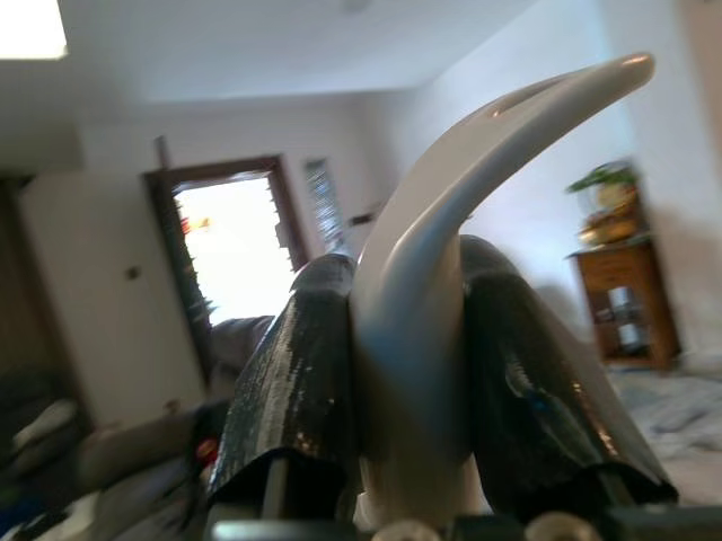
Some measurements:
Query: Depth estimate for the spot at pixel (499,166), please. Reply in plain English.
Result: 6.3 cm.
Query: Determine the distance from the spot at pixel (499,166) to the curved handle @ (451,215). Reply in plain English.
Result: They're about 0.9 cm apart.
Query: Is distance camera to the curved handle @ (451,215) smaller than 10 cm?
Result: Yep.
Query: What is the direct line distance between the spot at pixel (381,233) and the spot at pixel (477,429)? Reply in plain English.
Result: Around 3.2 cm.
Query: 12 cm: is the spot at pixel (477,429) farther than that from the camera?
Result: Nope.
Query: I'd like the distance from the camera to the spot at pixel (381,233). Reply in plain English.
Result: I'd estimate 7.2 cm.
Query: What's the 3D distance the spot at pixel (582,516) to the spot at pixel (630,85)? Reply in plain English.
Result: Just about 6.4 cm.
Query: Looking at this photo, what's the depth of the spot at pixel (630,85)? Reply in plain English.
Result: That's 6.7 cm.
